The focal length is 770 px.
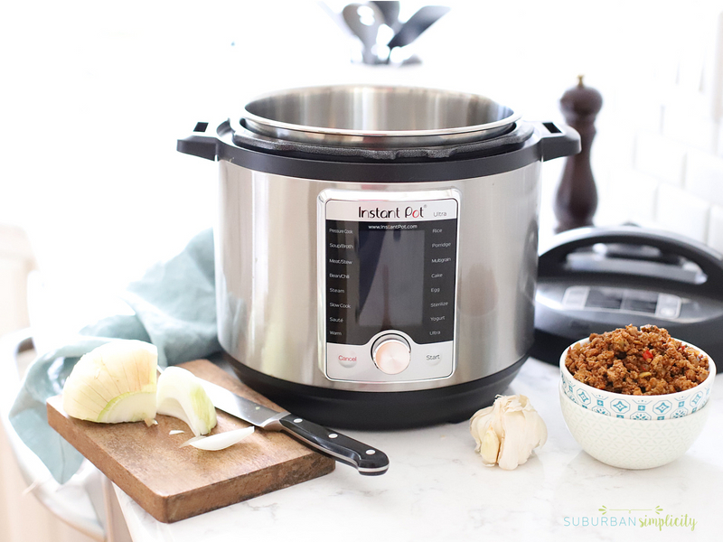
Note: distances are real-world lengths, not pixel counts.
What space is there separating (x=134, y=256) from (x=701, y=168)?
0.90 metres

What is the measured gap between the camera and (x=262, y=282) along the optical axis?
722mm

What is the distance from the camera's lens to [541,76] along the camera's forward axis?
5.82 ft

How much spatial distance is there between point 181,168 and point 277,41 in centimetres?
48

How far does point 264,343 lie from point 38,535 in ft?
2.72

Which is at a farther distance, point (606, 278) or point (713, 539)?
point (606, 278)

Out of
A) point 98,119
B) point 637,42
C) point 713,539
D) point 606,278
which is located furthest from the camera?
point 98,119

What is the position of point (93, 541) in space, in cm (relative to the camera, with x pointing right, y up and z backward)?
(-38, -38, -107)

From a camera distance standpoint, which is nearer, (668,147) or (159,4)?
(668,147)

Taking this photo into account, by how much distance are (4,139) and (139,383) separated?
3.91 feet

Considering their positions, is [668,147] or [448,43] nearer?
[668,147]

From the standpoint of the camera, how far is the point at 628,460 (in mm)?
675

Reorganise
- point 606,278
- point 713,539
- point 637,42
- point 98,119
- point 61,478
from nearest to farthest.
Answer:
point 713,539, point 61,478, point 606,278, point 637,42, point 98,119

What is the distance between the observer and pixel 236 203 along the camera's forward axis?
0.73 metres

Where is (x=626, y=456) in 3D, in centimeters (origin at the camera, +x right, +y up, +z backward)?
(23, -16, -67)

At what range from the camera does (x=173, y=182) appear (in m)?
1.64

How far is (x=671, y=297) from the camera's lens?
951 mm

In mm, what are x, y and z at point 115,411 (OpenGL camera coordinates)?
(-230, -131, -716)

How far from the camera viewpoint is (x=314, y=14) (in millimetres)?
1973

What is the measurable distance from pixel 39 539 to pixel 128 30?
114 centimetres

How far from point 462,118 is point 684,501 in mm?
463

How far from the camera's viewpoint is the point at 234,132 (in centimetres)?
74

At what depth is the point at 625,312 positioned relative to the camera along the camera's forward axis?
0.92 m
